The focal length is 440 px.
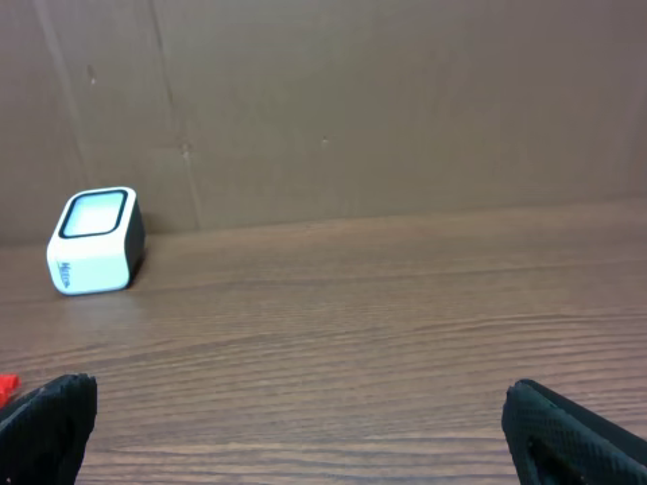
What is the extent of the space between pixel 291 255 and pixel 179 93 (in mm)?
257

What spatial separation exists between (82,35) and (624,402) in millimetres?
662

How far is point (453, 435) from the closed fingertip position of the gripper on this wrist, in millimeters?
243

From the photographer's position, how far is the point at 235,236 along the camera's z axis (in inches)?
24.21

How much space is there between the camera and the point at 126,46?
0.530 metres

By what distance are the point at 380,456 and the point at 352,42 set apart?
46.4cm

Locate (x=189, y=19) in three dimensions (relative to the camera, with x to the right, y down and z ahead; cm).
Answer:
(-16.4, -27.2, 52.1)

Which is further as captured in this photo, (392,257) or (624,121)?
(624,121)

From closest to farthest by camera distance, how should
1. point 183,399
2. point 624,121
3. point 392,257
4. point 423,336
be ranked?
point 183,399, point 423,336, point 392,257, point 624,121

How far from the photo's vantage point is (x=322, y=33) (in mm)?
536

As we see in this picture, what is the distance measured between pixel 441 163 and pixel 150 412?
1.574 feet

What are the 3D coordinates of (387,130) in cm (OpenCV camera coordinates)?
(8.6, -15.2, 59.4)

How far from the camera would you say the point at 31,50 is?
1.728ft

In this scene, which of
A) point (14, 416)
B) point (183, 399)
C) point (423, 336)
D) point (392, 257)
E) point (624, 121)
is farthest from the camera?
point (624, 121)

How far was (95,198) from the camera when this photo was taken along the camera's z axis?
0.534 meters

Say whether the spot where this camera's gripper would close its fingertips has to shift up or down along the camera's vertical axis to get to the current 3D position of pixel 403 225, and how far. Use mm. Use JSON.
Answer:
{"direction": "up", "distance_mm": 58}

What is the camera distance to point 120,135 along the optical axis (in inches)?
22.86

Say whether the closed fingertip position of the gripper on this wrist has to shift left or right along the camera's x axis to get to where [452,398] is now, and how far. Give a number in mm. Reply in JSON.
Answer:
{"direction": "right", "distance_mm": 100}

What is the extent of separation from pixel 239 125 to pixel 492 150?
1.141 ft

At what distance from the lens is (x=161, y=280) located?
1.692 feet

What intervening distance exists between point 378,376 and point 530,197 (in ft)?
1.398

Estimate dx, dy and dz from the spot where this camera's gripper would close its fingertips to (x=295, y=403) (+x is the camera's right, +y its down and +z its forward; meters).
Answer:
(-0.015, 0.087, 0.235)

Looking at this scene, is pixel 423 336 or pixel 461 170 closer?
pixel 423 336

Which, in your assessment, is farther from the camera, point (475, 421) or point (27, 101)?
point (27, 101)

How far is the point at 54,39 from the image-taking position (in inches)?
20.56

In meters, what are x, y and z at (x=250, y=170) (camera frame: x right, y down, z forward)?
(-0.104, -0.102, 0.611)

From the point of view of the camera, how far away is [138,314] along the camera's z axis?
45.2 cm
